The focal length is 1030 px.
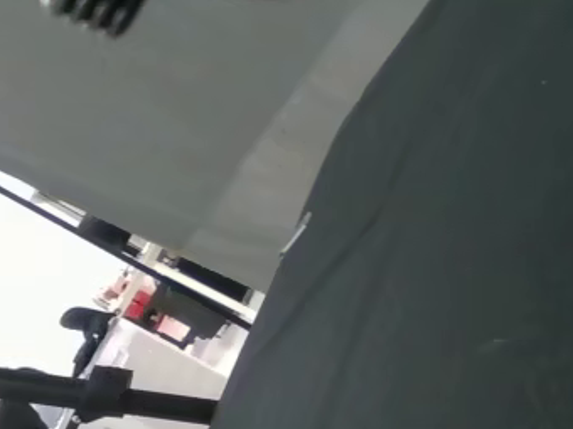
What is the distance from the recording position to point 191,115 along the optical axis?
198.0cm

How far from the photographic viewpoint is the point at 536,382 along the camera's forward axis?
0.262m

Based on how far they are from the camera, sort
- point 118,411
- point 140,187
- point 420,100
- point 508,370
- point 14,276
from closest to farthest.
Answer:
point 508,370, point 420,100, point 118,411, point 140,187, point 14,276

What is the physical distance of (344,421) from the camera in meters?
0.404

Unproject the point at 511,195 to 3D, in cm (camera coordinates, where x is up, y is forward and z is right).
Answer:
(0.7, 36.5, 8.0)

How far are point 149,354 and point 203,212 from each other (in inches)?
24.36

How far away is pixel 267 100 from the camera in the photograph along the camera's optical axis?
6.353 ft

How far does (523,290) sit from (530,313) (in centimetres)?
1.5

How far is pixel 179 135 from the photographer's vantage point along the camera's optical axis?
2.030m

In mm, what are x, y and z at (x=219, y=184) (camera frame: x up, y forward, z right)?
(63, 2151, -139)

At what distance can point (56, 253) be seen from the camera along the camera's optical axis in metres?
6.616

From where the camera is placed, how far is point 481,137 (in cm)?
45.0

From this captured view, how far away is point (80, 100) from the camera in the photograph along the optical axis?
1.940 m

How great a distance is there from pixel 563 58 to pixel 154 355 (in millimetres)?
2392

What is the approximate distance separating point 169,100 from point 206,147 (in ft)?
0.492

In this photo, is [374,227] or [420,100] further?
[420,100]

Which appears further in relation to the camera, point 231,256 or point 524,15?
point 231,256

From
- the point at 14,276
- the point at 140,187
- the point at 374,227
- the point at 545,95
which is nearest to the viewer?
the point at 545,95

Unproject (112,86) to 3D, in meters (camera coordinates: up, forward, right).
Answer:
(0.235, 1.907, -0.319)

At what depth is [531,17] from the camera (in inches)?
19.07

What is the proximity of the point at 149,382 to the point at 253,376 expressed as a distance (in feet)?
6.716

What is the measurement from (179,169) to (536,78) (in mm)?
1733

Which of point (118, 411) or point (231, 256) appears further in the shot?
point (231, 256)
